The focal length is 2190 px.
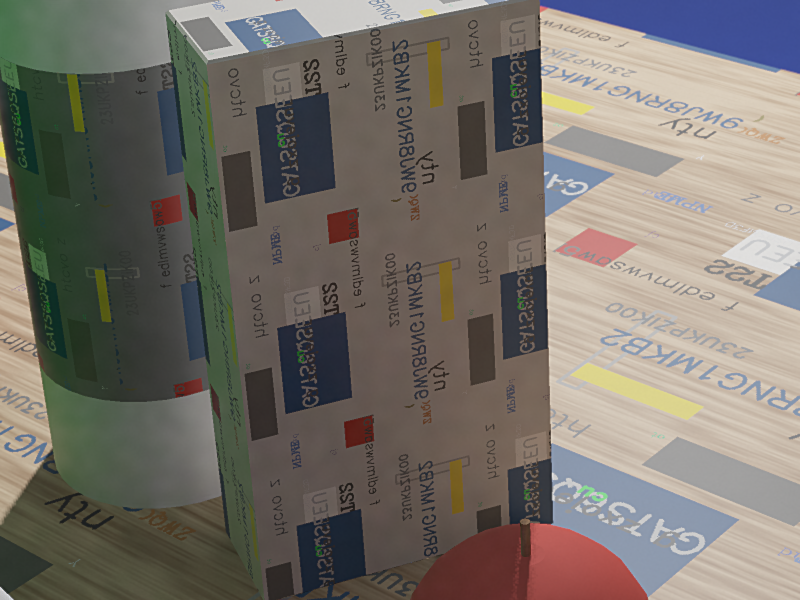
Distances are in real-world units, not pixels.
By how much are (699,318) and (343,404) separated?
0.646 feet

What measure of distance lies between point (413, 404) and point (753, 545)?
0.11 meters

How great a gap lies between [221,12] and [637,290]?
258 mm

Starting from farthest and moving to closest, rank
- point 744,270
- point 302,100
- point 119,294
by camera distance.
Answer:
point 744,270, point 119,294, point 302,100

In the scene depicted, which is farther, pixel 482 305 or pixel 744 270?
pixel 744 270

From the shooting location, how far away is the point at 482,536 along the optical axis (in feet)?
1.88

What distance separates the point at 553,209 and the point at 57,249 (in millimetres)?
259

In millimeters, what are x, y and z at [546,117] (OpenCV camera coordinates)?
(62, -77, 930)

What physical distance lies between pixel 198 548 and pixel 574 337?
16.9cm

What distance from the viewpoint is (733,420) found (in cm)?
72.0

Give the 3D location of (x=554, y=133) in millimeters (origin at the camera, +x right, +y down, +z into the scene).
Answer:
(65, -70, 916)

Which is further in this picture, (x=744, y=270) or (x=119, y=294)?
(x=744, y=270)

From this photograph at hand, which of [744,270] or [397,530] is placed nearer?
[397,530]

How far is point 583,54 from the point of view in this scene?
3.232 ft

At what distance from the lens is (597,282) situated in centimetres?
80.4

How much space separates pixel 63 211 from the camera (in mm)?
646

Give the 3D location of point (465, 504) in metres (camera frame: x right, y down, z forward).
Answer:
(0.020, 0.061, 0.658)

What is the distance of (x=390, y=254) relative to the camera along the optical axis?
1.995 feet

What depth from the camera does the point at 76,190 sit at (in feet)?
2.10

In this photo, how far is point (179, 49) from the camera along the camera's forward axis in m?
0.59

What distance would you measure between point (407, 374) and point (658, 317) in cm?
17.7

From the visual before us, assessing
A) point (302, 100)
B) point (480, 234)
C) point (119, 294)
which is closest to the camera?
point (302, 100)

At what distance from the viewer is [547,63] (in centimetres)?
97.9
